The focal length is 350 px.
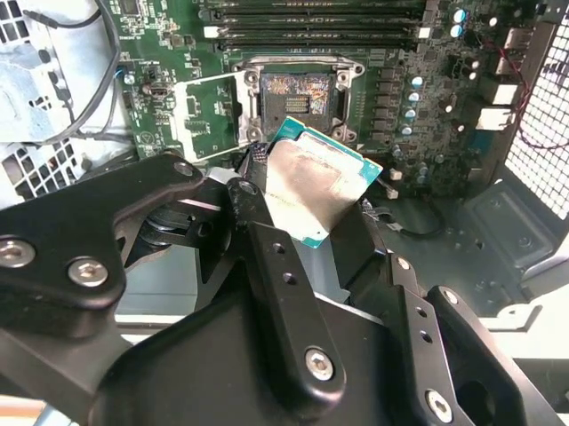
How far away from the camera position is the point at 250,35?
10.16 inches

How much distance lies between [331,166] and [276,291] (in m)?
0.076

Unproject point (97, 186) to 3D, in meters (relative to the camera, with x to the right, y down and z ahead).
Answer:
(-0.042, -0.006, 0.080)

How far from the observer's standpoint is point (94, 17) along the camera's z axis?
0.846ft

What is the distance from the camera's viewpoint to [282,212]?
0.152m

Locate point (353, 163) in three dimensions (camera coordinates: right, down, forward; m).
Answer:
(0.027, -0.019, 0.137)

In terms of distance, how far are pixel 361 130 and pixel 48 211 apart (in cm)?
26.8

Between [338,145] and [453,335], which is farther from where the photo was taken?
[338,145]

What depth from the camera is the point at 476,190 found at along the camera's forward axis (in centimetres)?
30.3

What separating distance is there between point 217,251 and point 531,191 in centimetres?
24.0

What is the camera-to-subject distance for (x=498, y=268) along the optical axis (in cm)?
23.8

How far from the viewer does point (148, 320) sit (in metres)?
0.220

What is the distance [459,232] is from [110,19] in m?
0.311

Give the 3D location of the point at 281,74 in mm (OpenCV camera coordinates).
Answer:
(-1, -106, 273)

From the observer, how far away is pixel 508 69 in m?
0.253

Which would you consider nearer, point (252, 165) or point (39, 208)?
point (39, 208)

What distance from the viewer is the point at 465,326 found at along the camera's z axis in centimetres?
9.9

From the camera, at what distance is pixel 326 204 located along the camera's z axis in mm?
147

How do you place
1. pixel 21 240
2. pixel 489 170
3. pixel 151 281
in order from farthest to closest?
1. pixel 489 170
2. pixel 151 281
3. pixel 21 240

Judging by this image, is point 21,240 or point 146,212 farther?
point 146,212

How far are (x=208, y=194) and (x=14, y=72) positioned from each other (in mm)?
174

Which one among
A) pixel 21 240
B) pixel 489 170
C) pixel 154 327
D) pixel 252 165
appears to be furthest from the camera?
pixel 489 170

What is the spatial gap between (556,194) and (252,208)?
0.219 metres
